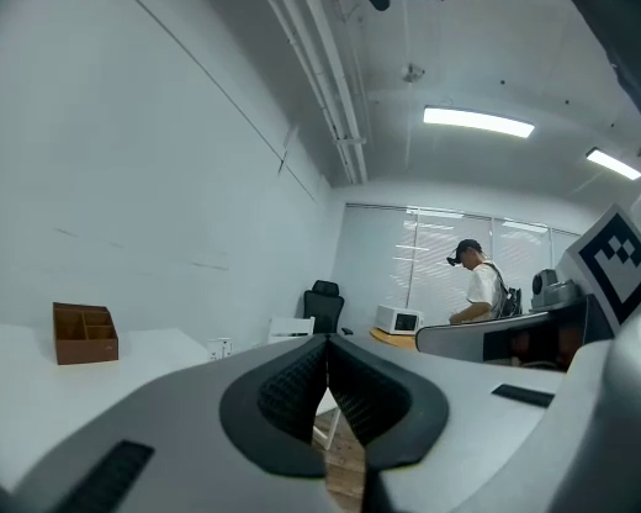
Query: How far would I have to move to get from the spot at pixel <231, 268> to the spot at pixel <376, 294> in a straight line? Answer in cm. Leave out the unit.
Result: 181.1
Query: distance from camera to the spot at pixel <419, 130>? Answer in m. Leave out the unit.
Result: 2.225
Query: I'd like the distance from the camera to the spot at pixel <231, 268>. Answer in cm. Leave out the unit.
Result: 126.8
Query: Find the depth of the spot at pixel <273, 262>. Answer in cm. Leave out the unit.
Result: 172.7
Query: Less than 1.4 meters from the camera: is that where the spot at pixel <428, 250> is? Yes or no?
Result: no
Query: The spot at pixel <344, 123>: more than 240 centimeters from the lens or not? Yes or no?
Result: no
